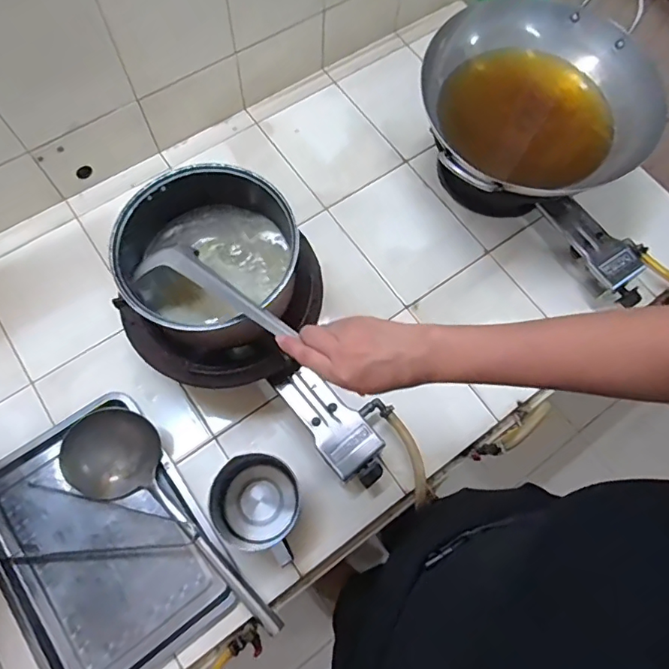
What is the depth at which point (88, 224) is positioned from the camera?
36.43 inches

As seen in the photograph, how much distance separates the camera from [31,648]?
2.338 feet

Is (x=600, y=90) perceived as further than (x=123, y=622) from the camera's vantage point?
Yes

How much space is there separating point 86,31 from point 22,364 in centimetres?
53.2

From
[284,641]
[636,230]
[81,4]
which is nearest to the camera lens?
[81,4]

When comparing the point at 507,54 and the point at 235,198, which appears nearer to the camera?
the point at 235,198

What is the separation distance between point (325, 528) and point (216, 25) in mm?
854

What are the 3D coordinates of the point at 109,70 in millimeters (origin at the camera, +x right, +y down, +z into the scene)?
(-360, -423, 791)

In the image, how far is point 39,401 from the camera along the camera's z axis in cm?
83.0

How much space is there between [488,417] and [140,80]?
82.2 cm

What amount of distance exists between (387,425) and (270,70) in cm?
71.9

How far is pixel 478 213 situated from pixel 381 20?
505 mm

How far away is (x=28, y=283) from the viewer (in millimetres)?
884

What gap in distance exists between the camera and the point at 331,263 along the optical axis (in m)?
0.92

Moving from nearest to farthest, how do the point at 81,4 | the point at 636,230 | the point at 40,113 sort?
the point at 81,4 < the point at 40,113 < the point at 636,230

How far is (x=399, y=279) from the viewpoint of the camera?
3.056ft

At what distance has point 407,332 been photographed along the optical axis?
48.0 cm

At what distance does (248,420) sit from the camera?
2.737ft

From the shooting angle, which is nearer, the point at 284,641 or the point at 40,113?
the point at 40,113

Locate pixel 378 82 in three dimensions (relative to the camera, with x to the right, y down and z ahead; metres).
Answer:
(0.098, -0.561, 1.108)

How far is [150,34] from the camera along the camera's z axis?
772mm

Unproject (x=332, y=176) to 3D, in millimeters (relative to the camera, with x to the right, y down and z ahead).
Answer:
(-3, -311, 984)

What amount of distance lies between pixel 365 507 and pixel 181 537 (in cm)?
28.5
